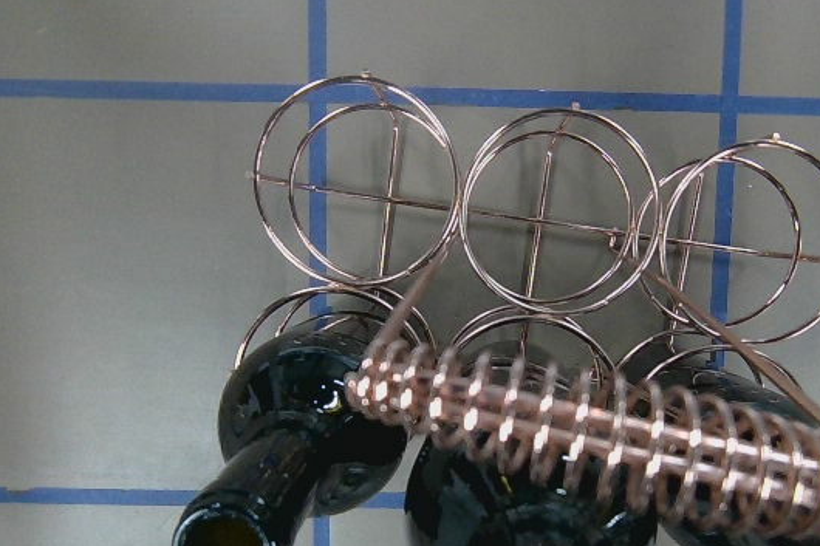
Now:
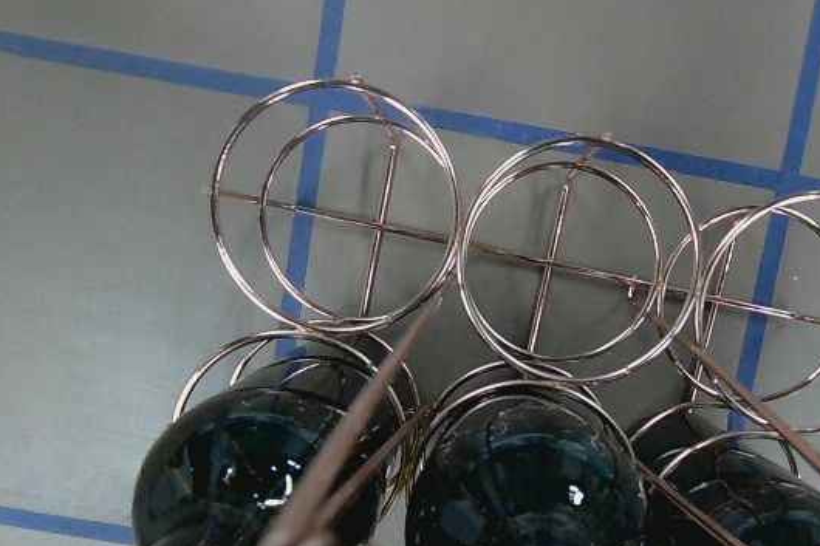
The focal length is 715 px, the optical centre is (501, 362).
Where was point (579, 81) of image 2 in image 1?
[540, 47]
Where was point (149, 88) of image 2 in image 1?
[173, 108]
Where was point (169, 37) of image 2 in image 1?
[184, 62]
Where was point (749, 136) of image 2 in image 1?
[695, 73]
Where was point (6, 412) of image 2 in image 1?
[88, 405]
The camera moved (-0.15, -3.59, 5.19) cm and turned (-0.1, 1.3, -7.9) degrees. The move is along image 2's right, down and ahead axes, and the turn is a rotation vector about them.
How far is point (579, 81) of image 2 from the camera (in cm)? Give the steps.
Match in image 1: (540, 47)
Lens distortion: small
Without the rotation = (540, 47) rotated by (0.1, -1.3, 7.9) degrees = (567, 53)
Disparity in y = 53 - 81 = -28 px
Pixels from centre = 53 - 362 = -309 px
Depth = (focal length · move down - pixels from centre · move ahead) / disparity = (715 · (-3.59) - (-309) · 5.19) / (-28) = (-2566.85 - (-1603.71)) / (-28) = -963.14 / (-28) = 34.4 cm
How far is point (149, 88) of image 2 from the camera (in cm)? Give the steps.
Match in image 1: (173, 108)
Lens distortion: small
Without the rotation = (173, 108) rotated by (0.1, -1.3, 7.9) degrees = (192, 60)
Disparity in x = 192 - 149 = 43 px
Pixels from centre = 192 - 501 = -309 px
Depth = (focal length · move right - pixels from centre · move ahead) / disparity = (715 · (-0.15) - (-309) · 5.19) / 43 = (-107.25 - (-1603.71)) / 43 = 1496.46 / 43 = 34.8 cm
